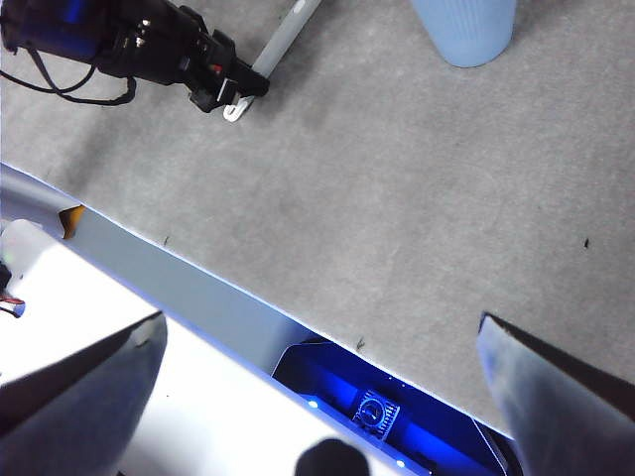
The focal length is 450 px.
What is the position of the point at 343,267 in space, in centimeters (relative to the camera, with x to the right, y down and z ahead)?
(1.4, 2.3, 34.0)

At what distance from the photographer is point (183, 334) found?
38.1 cm

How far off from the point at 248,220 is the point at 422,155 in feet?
0.512

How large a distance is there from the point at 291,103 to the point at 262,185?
0.263 feet

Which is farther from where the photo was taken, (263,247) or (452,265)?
(263,247)

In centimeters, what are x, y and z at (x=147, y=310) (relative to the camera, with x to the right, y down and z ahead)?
(-16.1, 6.7, 40.6)

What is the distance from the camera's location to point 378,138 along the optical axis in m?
0.358

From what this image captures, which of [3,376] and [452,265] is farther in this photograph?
[3,376]

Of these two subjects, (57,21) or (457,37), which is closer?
(57,21)

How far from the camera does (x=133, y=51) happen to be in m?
0.308

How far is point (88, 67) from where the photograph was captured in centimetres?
54.9

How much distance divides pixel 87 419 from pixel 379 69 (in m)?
0.347

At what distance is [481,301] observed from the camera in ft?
0.961

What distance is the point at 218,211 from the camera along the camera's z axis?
15.92 inches

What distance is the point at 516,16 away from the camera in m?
0.336

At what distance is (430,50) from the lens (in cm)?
35.9

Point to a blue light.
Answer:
[372,411]

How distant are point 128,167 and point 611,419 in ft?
1.571
